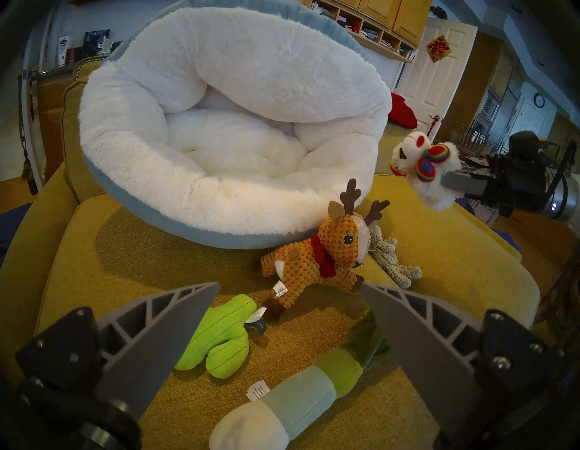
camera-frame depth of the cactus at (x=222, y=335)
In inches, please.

approx. 8.4 inches

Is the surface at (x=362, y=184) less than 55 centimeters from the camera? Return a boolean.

true

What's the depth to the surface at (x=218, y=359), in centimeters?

approx. 19.7 centimeters

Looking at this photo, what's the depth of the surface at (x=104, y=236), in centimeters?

approx. 31.8 centimeters

